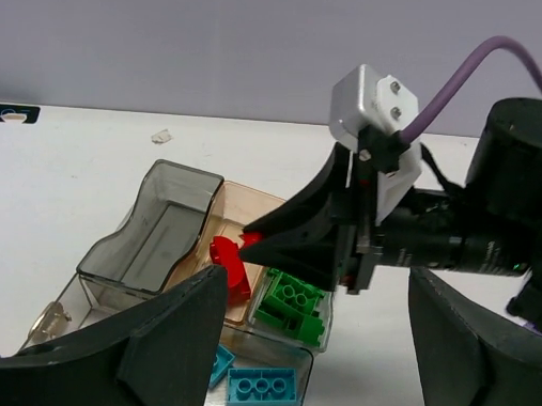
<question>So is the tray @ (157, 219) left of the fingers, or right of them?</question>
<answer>That's left.</answer>
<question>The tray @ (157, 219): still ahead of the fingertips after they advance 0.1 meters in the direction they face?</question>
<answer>Yes</answer>
